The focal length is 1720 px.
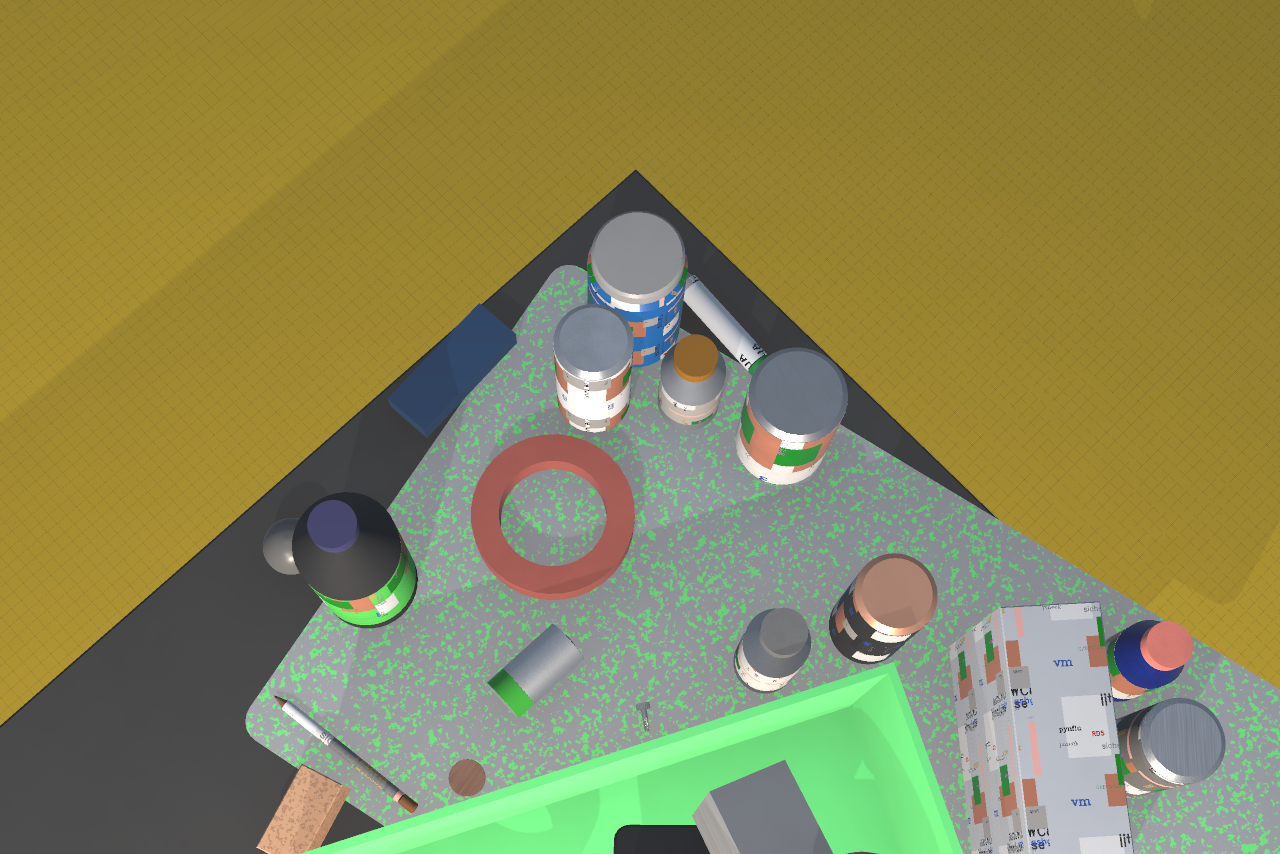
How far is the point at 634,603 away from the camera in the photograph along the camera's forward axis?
1.22 meters

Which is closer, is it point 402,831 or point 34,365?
point 402,831

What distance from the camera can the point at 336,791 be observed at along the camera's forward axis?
3.724ft

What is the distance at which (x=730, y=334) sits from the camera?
125.5 centimetres

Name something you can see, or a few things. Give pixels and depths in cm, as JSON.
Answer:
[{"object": "jar", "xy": [640, 279], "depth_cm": 112.9}, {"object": "can", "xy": [1169, 746], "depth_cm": 106.4}]

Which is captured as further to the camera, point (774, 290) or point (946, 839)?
point (774, 290)

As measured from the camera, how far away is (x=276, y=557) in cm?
118.5

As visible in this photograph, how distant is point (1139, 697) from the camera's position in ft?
3.96

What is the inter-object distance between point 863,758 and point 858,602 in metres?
0.16

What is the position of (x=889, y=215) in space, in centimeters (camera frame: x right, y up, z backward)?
(31.2, 26.5, -215.2)

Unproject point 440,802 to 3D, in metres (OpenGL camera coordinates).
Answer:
(-0.136, -0.257, -1.175)

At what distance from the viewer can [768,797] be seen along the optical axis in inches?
42.67

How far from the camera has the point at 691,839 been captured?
111.6 centimetres

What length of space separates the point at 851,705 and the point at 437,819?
32.3 cm

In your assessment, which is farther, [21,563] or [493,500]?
[21,563]

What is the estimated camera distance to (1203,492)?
6.766 feet

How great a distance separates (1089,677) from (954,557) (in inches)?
7.81

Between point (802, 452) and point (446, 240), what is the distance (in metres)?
1.06
